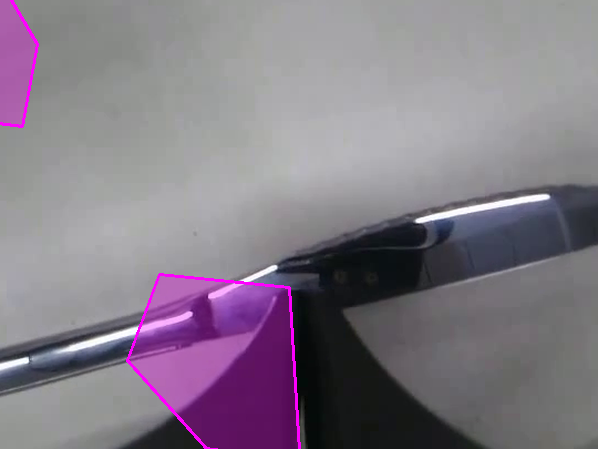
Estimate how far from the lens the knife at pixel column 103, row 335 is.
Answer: 13.3 cm
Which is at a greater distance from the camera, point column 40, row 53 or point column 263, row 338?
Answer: point column 40, row 53
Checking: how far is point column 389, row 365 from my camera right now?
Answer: 12.9 cm
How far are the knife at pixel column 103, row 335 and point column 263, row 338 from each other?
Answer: 5.7 cm
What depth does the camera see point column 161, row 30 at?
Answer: 13.5 cm
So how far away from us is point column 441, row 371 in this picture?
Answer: 12.7 cm
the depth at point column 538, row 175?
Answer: 12.7 cm
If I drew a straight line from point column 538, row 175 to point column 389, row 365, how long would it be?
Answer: 5.5 cm
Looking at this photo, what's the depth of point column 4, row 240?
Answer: 13.8 cm
